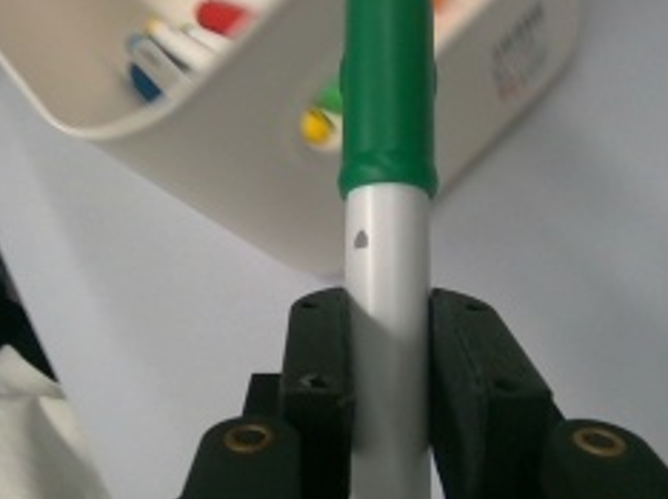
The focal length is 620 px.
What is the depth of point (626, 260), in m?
0.236
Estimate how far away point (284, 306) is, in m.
0.294
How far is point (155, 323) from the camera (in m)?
0.324
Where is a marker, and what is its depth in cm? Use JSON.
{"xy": [386, 178], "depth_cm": 9.4}
